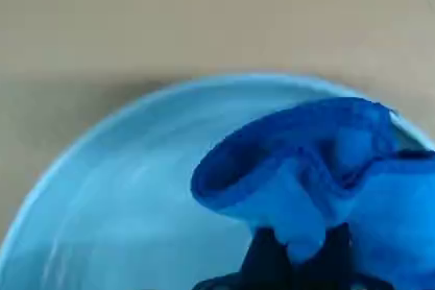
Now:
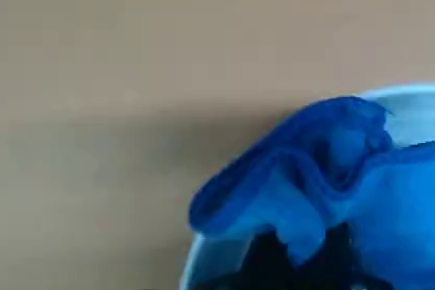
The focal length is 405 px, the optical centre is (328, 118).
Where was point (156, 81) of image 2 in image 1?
[0, 41]
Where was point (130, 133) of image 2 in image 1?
out of view
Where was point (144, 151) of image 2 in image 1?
out of view
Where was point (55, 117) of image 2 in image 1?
out of view
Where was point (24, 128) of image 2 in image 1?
out of view
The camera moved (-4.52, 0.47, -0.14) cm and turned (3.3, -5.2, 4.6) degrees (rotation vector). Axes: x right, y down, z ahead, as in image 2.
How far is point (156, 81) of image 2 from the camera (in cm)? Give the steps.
Same point in image 1: (0, 41)
Lens distortion: small
Corrected for the turn = (0, 41) rotated by (-3.3, 5.2, -4.6) degrees = (55, 92)
Disparity in x = 55 - 156 = -101 px
Pixels from centre = 55 - 328 = -273 px
Depth = (focal length × move right - pixels from centre × move ahead) / disparity = (405 × (-4.52) - (-273) × (-0.14)) / (-101) = (-1830.6 - 38.22) / (-101) = -1868.82 / (-101) = 18.5 cm
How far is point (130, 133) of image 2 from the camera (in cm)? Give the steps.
Same point in image 1: out of view, so can't triangulate
Depth ≈ 18.1 cm
